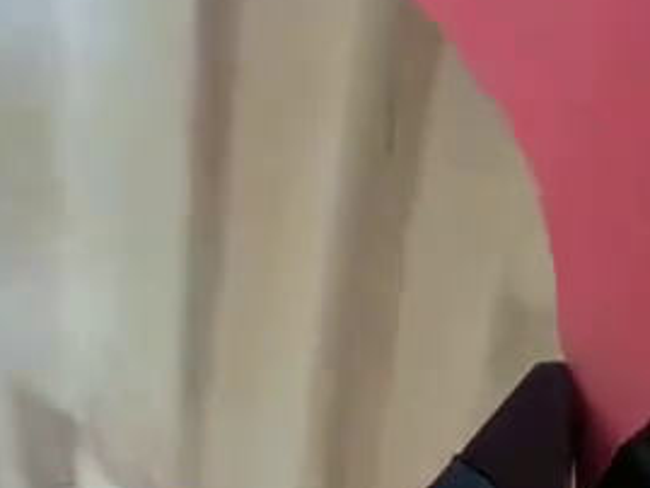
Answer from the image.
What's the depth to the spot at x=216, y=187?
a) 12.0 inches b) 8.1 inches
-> b
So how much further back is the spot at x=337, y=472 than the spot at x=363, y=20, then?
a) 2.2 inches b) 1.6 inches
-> b
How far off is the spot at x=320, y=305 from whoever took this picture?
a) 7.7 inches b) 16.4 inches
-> a
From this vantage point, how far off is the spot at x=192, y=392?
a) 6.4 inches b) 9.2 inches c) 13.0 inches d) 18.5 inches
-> b
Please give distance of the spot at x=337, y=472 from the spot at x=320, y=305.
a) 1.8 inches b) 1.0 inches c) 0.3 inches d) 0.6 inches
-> a
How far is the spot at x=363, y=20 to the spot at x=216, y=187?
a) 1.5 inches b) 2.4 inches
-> b
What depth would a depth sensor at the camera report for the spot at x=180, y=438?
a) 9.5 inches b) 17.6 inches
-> a
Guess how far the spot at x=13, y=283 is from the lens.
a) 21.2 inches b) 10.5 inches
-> b
